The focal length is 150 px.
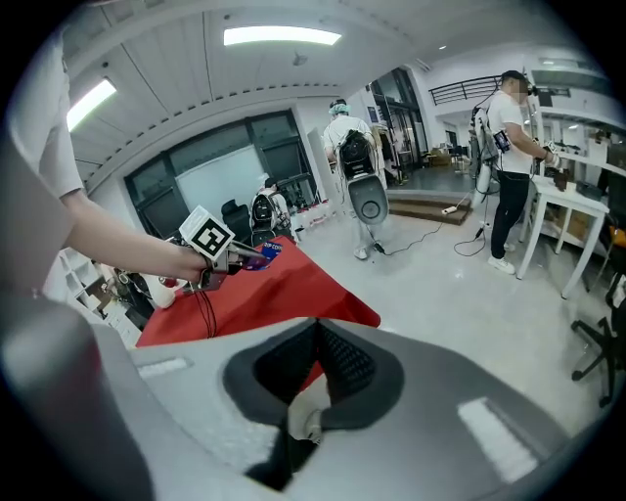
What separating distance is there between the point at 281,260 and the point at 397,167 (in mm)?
4156

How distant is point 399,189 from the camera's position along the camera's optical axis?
2.921 m

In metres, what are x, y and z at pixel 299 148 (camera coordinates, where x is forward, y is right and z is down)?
(2.780, -0.359, -2.086)

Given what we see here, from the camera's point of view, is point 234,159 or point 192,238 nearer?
point 192,238

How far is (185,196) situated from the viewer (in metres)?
2.111

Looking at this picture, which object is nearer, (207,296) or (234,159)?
(207,296)

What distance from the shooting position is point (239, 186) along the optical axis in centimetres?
252.6

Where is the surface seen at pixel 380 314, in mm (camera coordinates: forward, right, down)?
(1030, 481, 513)

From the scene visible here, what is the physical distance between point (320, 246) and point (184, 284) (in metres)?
1.949

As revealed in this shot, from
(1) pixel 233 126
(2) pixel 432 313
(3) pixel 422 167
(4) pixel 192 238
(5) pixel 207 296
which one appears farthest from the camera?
(3) pixel 422 167

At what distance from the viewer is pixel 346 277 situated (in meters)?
1.522

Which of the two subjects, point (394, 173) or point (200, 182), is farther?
point (394, 173)

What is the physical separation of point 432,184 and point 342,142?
282.1 centimetres

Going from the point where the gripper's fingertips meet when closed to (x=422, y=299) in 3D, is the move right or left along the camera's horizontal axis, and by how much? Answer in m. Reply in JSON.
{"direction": "right", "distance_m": 0.828}

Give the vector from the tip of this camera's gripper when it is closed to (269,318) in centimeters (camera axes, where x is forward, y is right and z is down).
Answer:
(19.7, -9.8, 10.5)

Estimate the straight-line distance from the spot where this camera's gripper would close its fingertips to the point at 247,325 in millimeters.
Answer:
277

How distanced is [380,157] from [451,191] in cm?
156.0

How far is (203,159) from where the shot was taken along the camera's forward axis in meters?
2.101

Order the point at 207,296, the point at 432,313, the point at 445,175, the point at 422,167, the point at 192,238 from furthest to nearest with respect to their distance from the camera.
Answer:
the point at 422,167 > the point at 445,175 > the point at 432,313 > the point at 207,296 > the point at 192,238

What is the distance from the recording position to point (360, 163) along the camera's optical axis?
122.2 centimetres

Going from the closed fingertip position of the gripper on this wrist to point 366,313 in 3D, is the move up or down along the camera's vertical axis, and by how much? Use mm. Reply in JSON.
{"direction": "down", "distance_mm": 113}

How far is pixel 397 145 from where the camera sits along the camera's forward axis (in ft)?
10.386

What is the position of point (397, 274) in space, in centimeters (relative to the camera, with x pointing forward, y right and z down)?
(130.7, 76.9, 25.8)

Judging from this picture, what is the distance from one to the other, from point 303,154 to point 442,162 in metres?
5.285

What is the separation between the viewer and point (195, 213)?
235 millimetres

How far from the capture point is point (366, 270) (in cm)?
151.5

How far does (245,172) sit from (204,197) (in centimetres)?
88.1
